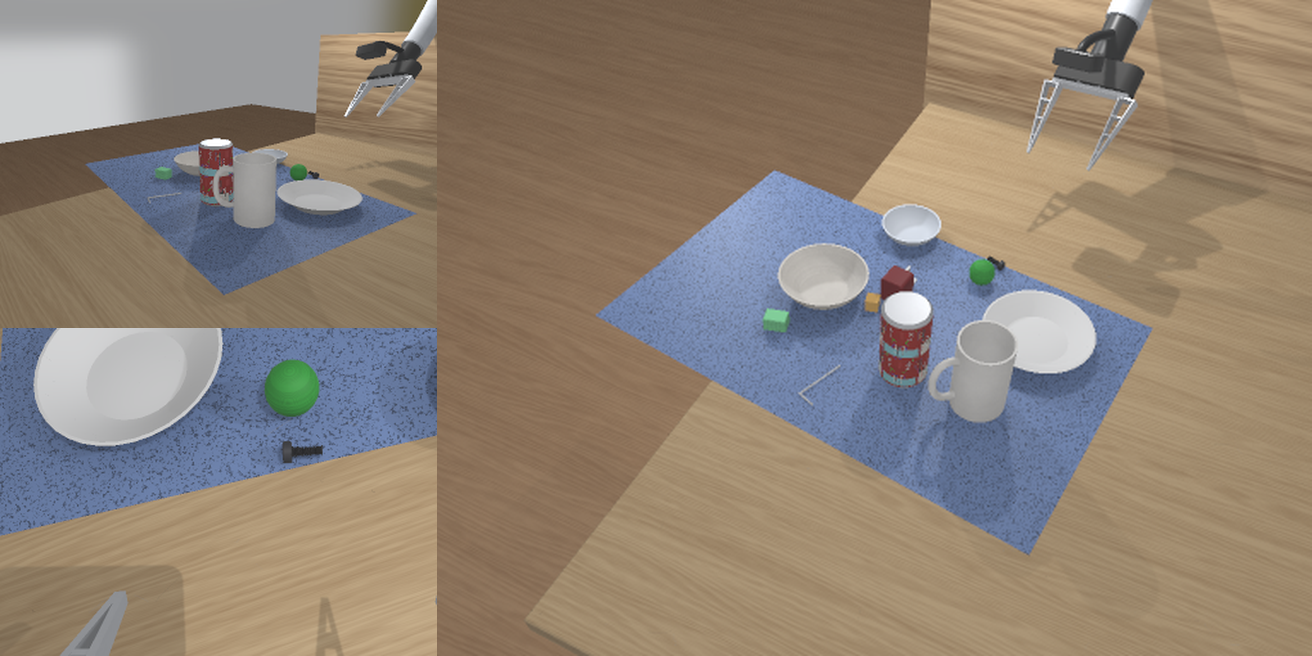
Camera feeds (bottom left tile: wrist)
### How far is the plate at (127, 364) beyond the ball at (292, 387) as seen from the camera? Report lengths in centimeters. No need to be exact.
approximately 9cm

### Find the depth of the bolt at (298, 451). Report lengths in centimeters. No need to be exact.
approximately 29cm

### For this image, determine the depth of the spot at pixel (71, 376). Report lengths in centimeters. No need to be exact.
approximately 37cm

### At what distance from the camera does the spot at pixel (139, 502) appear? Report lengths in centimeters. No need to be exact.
approximately 32cm

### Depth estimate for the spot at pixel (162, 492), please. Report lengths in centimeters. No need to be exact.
approximately 31cm

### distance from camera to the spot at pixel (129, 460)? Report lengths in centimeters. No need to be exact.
approximately 33cm

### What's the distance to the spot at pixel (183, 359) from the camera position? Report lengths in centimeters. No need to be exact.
approximately 36cm

